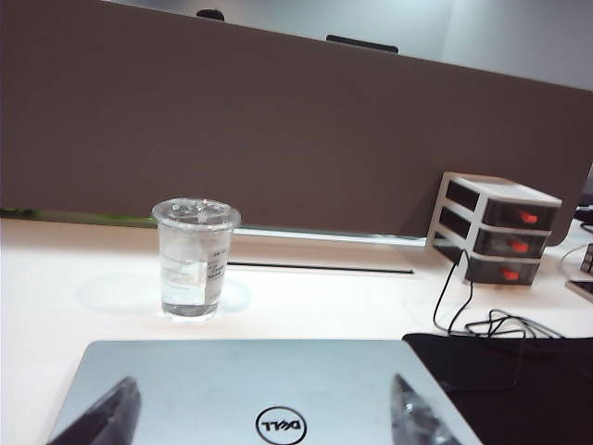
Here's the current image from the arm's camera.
### Reading the photo row by row from the bottom, which of the cup or the laptop would you reach first?
A) the laptop
B) the cup
A

### Suppose the cup were carried across to the other side of the gripper. Would the gripper then be to the right of it, as the camera sees it?
A) no
B) yes
A

### Would a person facing the camera need to reach to their left to get the laptop?
A) yes
B) no
B

### Does the cup appear somewhere other than right of the photo's centre?
A) yes
B) no
A

